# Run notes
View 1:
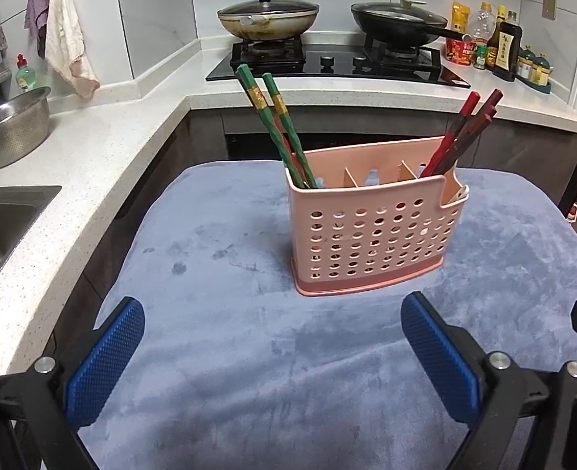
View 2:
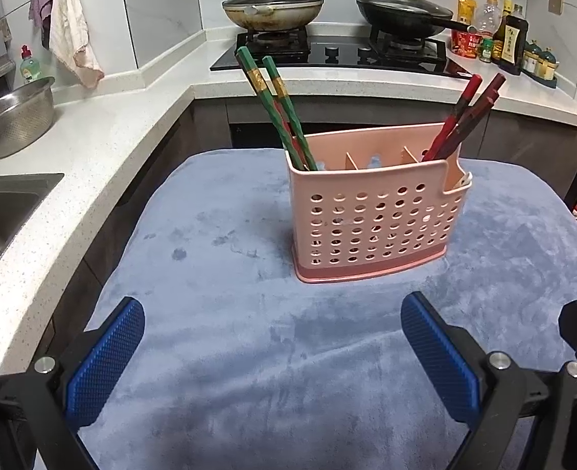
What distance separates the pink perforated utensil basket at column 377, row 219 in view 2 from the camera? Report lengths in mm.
283

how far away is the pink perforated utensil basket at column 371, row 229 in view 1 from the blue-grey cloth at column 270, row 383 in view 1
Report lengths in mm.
169

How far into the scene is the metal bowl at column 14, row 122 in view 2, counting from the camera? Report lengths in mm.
464

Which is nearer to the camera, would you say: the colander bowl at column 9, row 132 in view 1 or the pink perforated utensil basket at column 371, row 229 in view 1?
pink perforated utensil basket

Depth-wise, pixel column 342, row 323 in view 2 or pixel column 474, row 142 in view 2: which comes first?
pixel column 342, row 323 in view 2

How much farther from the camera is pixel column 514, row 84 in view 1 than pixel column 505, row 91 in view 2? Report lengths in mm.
161

